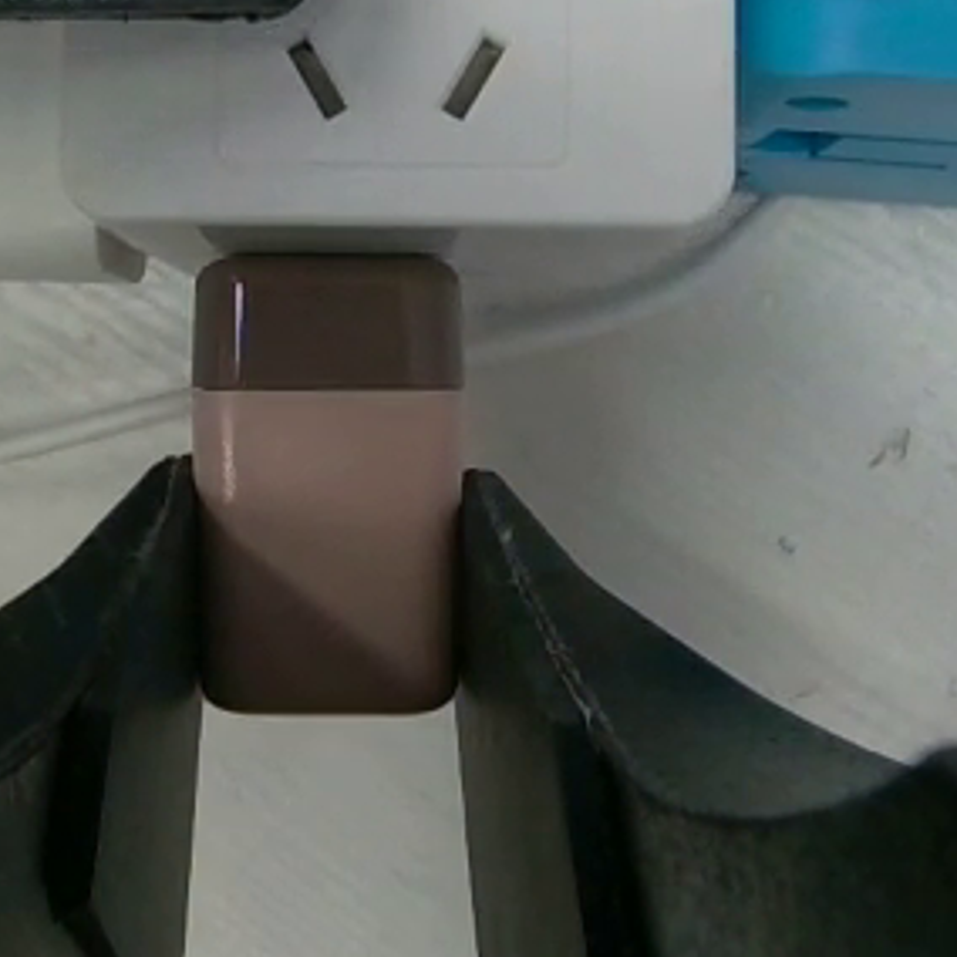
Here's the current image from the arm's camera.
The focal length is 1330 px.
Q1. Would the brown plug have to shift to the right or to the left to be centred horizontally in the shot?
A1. Right

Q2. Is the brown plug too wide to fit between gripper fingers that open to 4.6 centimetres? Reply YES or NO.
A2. NO

